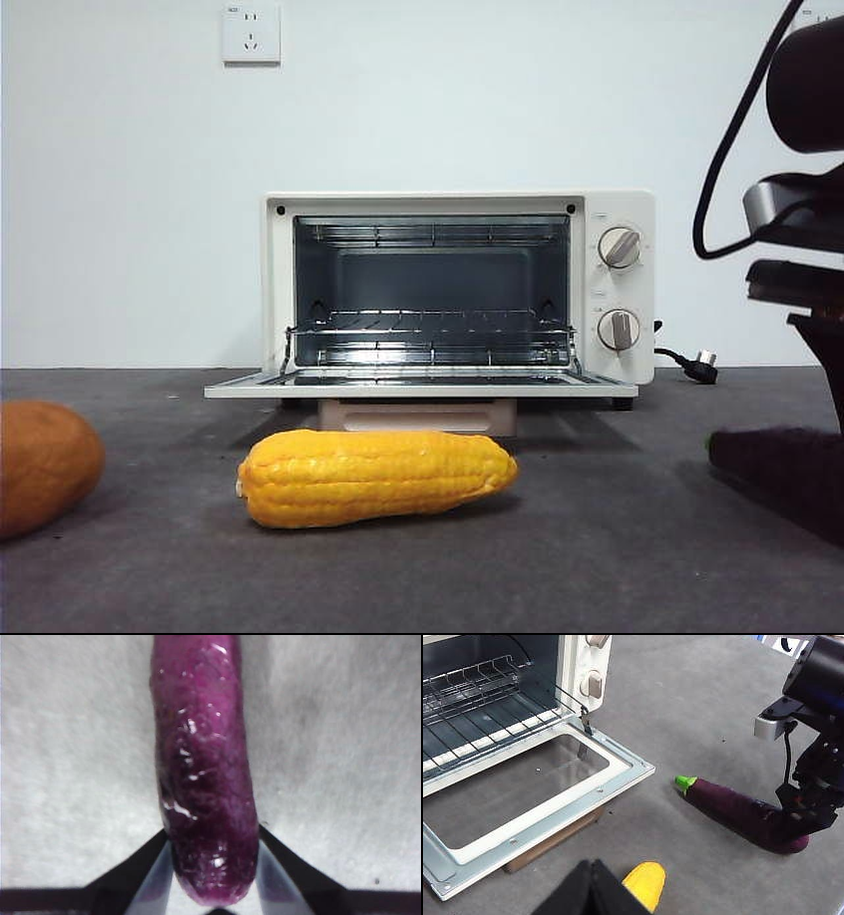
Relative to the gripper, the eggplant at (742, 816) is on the right.
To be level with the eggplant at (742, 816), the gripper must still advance 381 millimetres.
